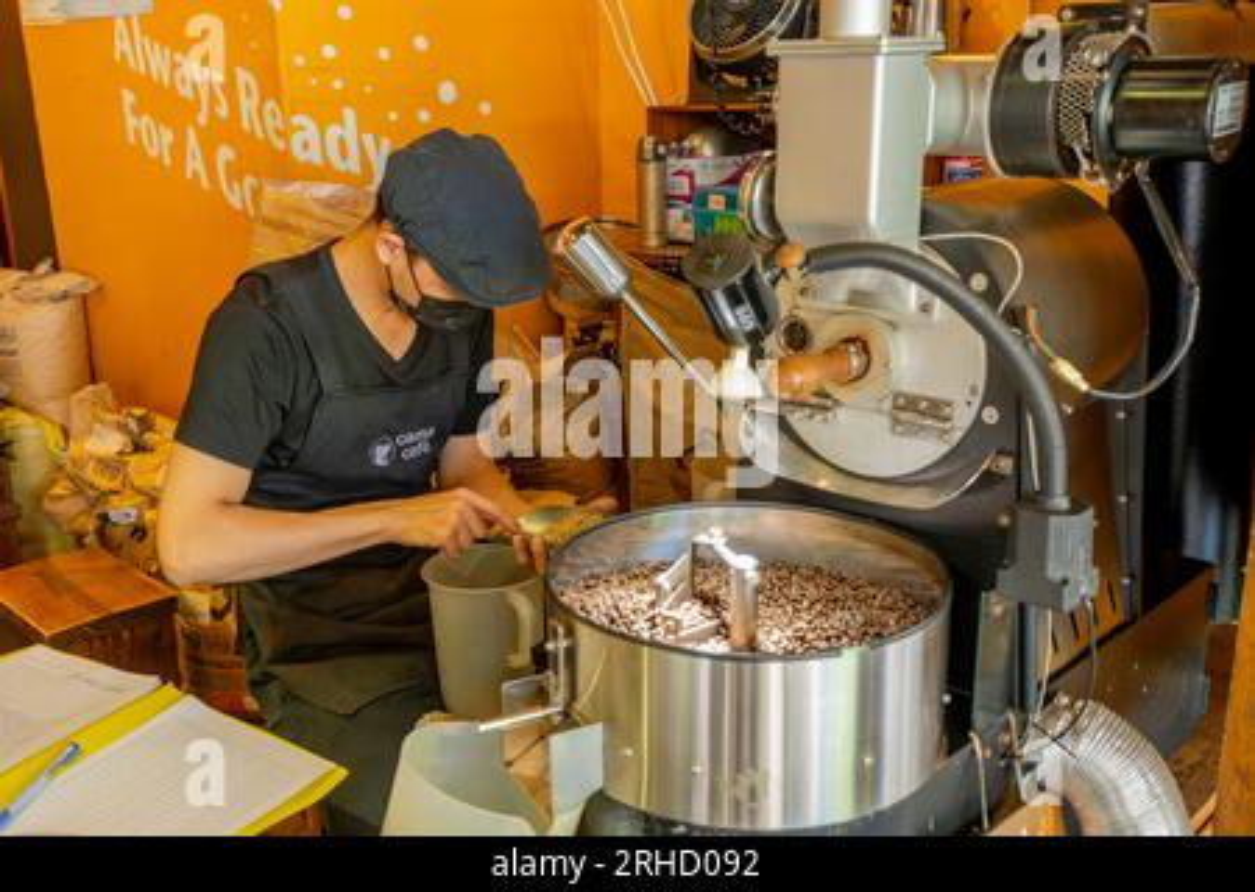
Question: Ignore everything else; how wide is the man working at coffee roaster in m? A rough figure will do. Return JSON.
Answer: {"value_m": 0.5}

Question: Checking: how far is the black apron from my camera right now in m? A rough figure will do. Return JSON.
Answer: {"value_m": 3.0}

